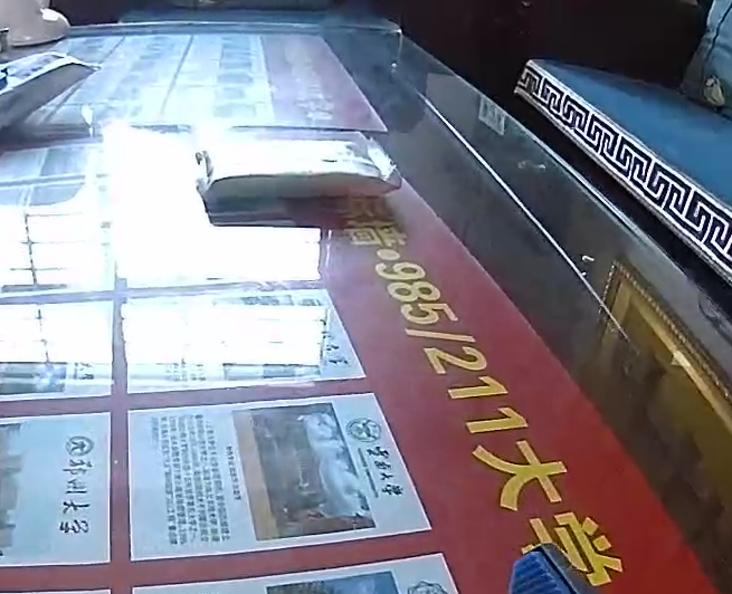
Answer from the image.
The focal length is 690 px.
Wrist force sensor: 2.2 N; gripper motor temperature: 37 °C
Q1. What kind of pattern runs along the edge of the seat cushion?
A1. A dark and white Greek-key style pattern

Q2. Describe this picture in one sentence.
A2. A glass-topped table covers a red poster with yellow lettering and printed cards about universities, with white packets lying on top and a blue cushioned seat beside it.

Q3. For the spot at pixel (475, 334) and the folded white packet at (300, 170), whose distance to the camera is larger?
A3. folded white packet at (300, 170)

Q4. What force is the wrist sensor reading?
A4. The wrist force sensor reads 2.2 N.

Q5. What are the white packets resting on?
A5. They are resting on a shiny glass tabletop.

